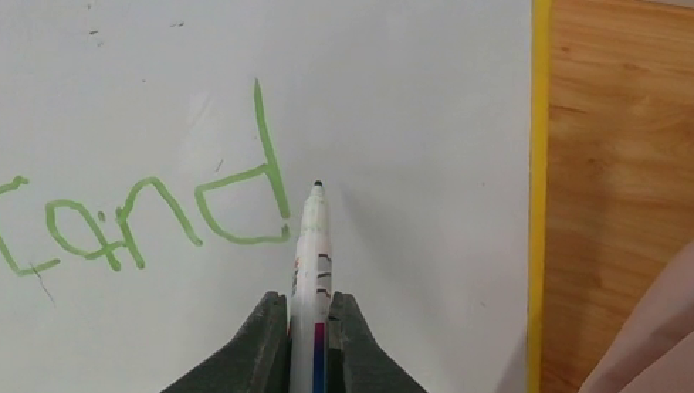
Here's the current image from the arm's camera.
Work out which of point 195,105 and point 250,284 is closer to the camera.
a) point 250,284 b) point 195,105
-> b
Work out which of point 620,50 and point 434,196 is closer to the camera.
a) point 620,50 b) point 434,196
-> b
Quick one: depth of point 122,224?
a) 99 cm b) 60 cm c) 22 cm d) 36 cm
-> c
